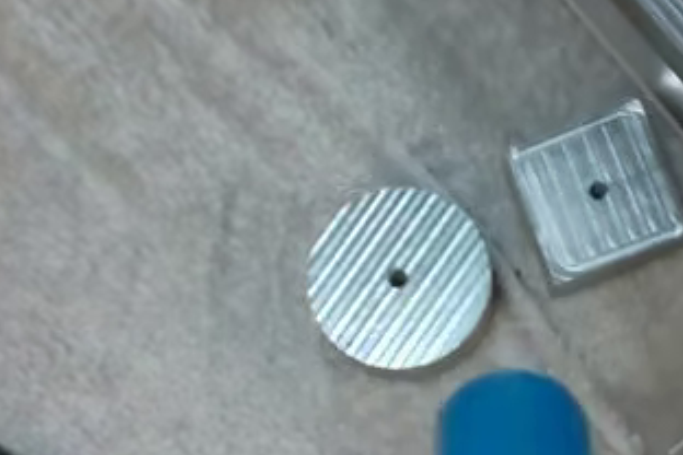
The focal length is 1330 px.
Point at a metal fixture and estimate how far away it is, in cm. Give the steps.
Pixel: (600, 200)
Opposite edges: (571, 129), (625, 265)
Span in pixels = √((625 - 571)² + (265 - 129)²) = 146 px
True span ≈ 4.0 cm
Depth = focal length · true span / span in pixels = 1330 · 4.0 / 146 = 36.4 cm
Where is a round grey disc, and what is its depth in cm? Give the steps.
Pixel: (401, 261)
Opposite edges: (309, 280), (491, 280)
Span in pixels = 491 - 309 = 182 px
True span ≈ 4.9 cm
Depth = focal length · true span / span in pixels = 1330 · 4.9 / 182 = 35.8 cm
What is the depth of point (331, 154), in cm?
39.0
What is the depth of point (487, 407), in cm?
13.3
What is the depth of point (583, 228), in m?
0.354
